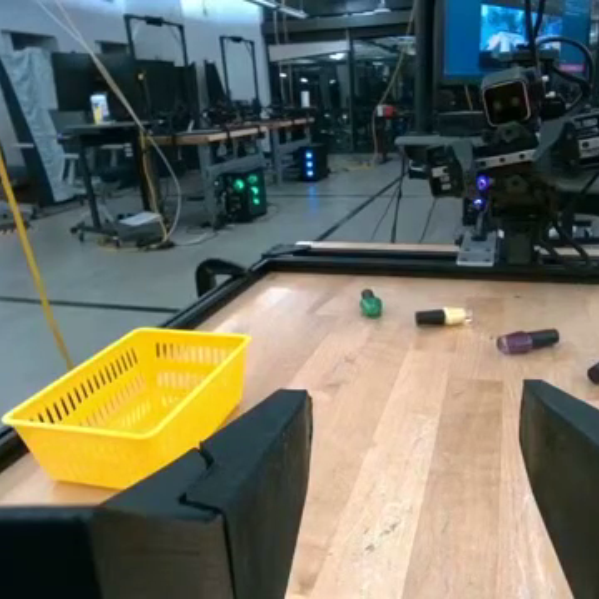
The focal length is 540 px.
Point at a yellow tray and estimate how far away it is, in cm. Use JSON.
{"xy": [147, 398], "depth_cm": 46.3}
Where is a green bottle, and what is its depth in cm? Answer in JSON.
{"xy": [368, 300], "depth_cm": 64.3}
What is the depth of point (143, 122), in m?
4.330
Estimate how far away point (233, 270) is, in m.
0.739
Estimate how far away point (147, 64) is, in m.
4.364
